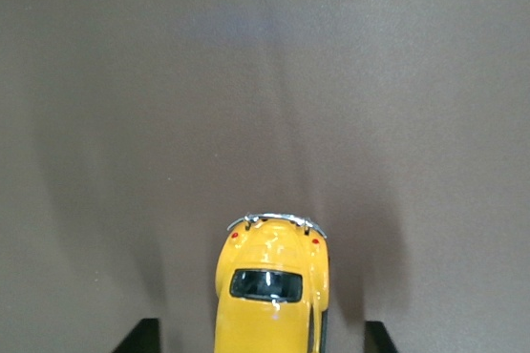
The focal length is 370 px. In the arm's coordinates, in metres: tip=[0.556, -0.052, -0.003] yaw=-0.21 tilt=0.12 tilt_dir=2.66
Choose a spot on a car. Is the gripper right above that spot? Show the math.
Car: pixel (268, 339)
Spot straight below the gripper: (265, 331)
Offset right in the image ~ 0.009 m
Offset up in the image ~ 0.015 m (as if seen from straight overhead; perspective puts the point's pixel below the landing spot)
Image right, in the arm's axes = (cos(yaw), sin(yaw)) = (cos(-0.21), sin(-0.21)) = (0.978, -0.208)
Image up, in the arm's axes = (-sin(yaw), cos(yaw)) = (0.208, 0.978)
Move = offset right * image right + offset up * image up = 0.009 * (0.978, -0.208) + 0.015 * (0.208, 0.978) = (0.012, 0.013) m
New position = tip + move = (0.556, -0.052) + (0.012, 0.013) = (0.568, -0.039) m
Length of the move = sqrt(0.012**2 + 0.013**2) = 0.018 m
Lined up (within 0.02 m)? 0.018 < 0.02, so yes
